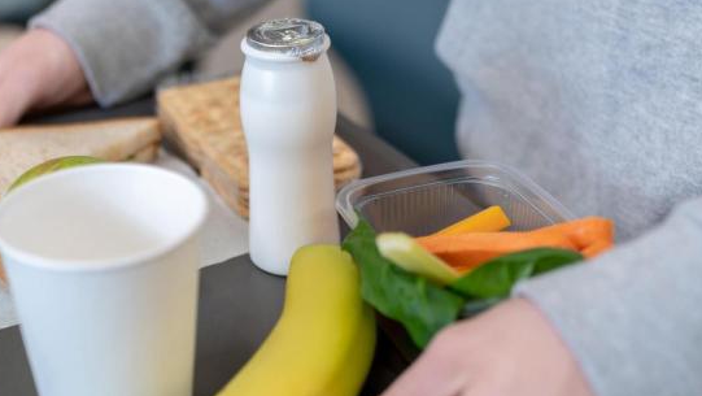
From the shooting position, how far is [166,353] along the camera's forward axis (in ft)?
1.82

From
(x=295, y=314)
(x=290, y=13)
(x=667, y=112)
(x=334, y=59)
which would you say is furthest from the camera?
(x=290, y=13)

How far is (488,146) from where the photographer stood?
3.39 feet

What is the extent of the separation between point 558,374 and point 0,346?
353 mm

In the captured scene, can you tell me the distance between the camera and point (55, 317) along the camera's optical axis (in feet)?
1.70

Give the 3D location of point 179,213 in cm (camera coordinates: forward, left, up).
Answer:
(57, 9, -1)

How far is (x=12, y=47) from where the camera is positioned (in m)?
0.96

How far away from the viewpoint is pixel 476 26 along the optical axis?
1015 millimetres

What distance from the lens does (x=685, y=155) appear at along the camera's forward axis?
834mm

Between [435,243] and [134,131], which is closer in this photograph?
[435,243]

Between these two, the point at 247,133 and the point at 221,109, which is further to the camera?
the point at 221,109

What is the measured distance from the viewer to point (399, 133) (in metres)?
1.66

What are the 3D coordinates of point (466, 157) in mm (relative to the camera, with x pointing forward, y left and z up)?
(1113, -115, 40)

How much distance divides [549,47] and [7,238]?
544 mm

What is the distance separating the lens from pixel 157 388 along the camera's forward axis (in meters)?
0.56

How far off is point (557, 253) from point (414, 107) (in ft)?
3.35

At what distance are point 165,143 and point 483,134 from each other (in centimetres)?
30

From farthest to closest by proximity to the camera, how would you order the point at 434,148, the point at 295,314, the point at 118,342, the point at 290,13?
1. the point at 290,13
2. the point at 434,148
3. the point at 295,314
4. the point at 118,342

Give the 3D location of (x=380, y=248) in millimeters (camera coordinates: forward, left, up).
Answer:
(624, -17, -29)

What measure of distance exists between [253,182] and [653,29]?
34 cm

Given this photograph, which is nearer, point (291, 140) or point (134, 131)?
point (291, 140)

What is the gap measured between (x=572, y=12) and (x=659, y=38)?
0.29 feet

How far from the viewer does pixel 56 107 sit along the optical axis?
0.99 m
